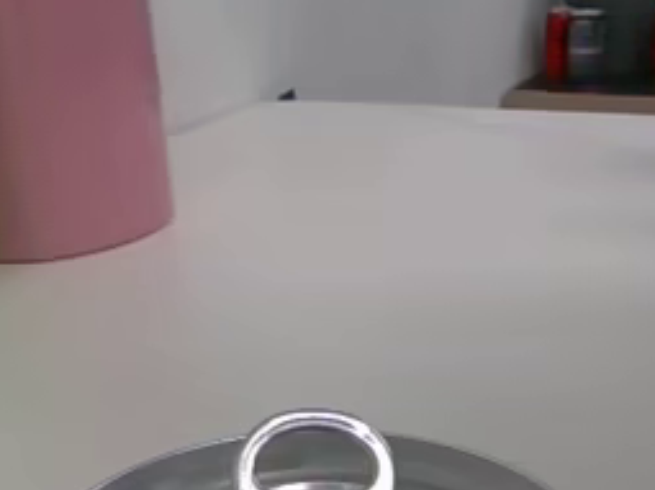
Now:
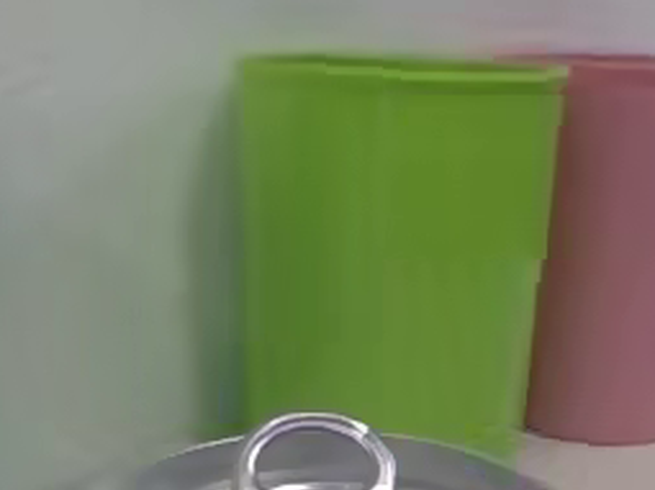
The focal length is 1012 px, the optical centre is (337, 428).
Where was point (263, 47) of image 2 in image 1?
out of view
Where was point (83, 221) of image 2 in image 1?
out of view
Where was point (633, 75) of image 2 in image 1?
out of view
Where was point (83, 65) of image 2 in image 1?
out of view
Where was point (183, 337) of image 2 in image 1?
out of view
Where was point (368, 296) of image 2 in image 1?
out of view
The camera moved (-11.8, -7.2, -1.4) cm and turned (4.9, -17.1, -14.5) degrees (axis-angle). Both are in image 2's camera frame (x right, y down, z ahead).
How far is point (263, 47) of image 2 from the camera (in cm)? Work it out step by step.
Same point in image 1: out of view, so can't triangulate
Depth by eye ≈ 52.4 cm
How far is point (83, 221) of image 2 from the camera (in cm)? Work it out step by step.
Same point in image 1: out of view, so can't triangulate
Depth by eye ≈ 49.4 cm
